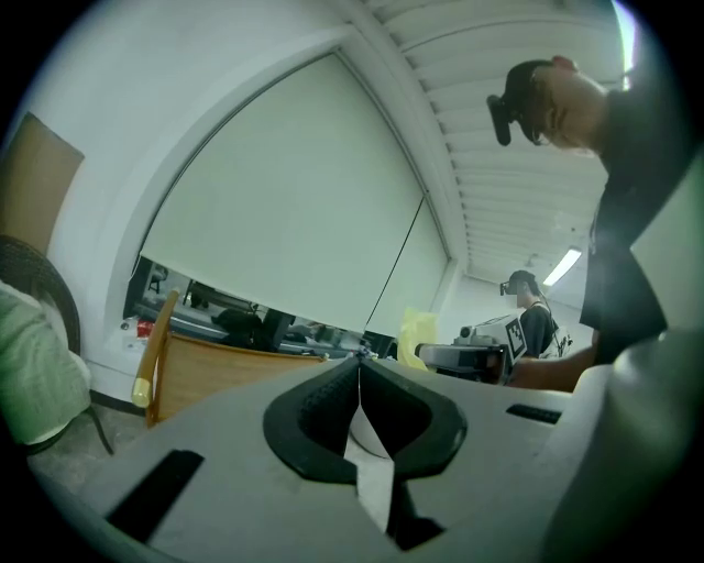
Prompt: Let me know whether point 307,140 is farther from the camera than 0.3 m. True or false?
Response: true

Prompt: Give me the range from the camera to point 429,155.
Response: 1.37 m

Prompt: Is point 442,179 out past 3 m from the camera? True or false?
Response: false

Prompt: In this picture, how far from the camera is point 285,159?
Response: 0.76 m

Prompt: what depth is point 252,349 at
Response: 0.84 m

